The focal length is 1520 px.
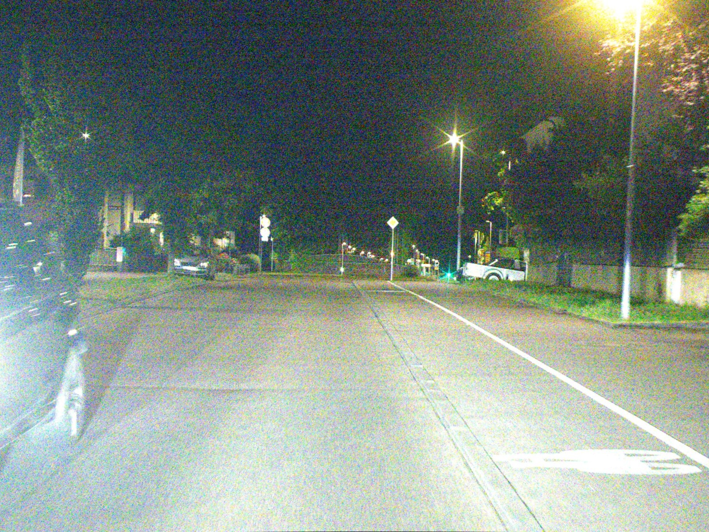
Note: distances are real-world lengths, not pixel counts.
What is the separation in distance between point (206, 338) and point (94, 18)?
1276cm

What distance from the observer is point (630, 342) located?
22729 mm

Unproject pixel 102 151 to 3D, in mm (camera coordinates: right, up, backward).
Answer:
(-5533, 2487, -33375)

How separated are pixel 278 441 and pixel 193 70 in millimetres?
43897

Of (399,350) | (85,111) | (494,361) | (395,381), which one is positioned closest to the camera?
(395,381)

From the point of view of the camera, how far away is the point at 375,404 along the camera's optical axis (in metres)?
14.3

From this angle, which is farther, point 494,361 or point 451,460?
point 494,361

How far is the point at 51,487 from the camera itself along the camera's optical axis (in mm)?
9405

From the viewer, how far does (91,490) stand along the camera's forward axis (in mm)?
9216

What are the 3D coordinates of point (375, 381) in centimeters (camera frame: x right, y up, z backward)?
(23, -124, -1651)

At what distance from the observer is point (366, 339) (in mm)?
23432

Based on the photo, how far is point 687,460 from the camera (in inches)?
413

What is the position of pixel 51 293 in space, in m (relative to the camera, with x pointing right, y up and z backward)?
(-1.86, -0.17, -9.34)

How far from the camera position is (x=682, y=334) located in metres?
25.5

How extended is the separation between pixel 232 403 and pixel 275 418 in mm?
1367

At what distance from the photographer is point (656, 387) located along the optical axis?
15645mm

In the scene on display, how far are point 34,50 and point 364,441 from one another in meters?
23.4

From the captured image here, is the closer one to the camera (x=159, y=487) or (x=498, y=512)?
(x=498, y=512)

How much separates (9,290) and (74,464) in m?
1.86

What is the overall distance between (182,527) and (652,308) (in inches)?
923

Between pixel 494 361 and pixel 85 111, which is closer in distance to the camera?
pixel 494 361

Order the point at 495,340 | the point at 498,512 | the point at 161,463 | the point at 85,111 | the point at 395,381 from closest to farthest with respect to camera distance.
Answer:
the point at 498,512
the point at 161,463
the point at 395,381
the point at 495,340
the point at 85,111

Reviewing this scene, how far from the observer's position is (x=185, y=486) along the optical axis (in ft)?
31.4
